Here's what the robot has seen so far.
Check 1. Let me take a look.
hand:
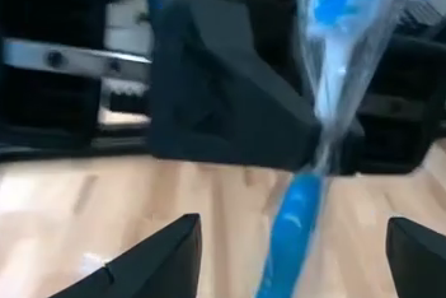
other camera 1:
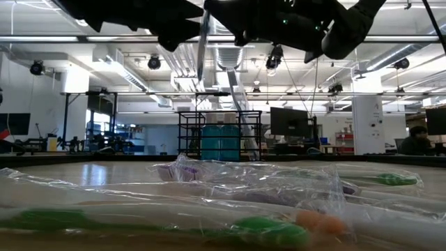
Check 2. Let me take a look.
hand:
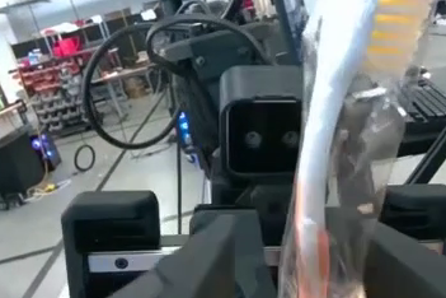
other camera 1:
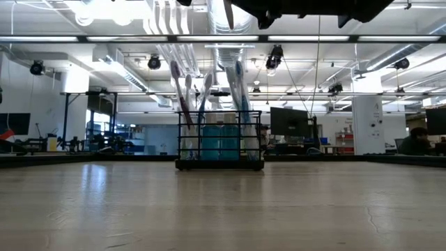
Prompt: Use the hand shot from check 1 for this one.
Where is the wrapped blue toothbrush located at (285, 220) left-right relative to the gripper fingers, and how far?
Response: 0.3cm to the left

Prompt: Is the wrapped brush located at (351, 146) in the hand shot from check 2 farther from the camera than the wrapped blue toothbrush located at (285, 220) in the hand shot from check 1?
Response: no

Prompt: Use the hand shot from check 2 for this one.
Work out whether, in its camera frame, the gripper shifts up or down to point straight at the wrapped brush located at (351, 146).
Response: up

